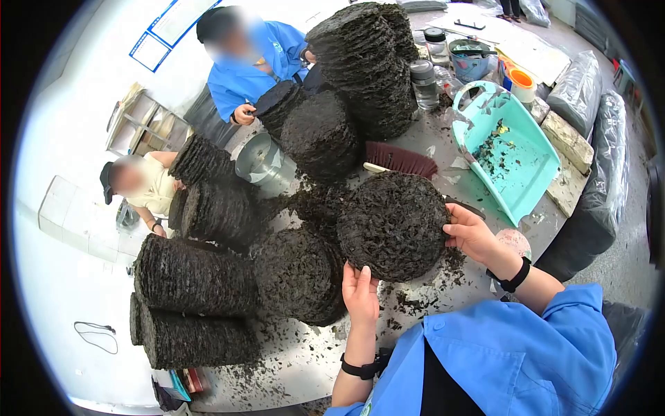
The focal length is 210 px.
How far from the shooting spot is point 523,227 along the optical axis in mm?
377

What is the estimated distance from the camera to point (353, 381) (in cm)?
31.9

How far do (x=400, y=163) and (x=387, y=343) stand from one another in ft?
1.50

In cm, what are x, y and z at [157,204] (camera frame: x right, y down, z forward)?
(-109.6, -6.3, 93.8)

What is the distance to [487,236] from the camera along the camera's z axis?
0.29 m

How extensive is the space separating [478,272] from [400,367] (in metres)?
0.29

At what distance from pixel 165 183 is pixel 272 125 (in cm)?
77.9

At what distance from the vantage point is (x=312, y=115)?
532mm

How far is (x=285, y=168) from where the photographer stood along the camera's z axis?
0.81 metres

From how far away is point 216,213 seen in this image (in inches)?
24.23

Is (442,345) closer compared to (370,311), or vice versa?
(442,345)

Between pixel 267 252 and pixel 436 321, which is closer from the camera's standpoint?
pixel 436 321

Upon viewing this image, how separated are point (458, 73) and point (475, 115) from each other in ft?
1.07

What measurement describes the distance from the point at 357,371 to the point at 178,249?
1.677 ft

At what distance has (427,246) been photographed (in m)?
0.35

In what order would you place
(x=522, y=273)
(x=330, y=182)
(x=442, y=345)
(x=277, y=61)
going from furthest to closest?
(x=277, y=61) → (x=330, y=182) → (x=522, y=273) → (x=442, y=345)

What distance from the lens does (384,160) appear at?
558 millimetres

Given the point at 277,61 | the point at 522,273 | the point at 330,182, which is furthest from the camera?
the point at 277,61

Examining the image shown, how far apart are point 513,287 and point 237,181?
0.97 metres

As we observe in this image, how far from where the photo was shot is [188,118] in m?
2.19

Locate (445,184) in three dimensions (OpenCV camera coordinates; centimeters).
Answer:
(27.6, -8.0, 50.4)

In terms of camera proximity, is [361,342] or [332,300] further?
[332,300]

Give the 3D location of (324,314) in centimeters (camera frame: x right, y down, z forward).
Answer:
(-3.4, 21.9, 43.8)
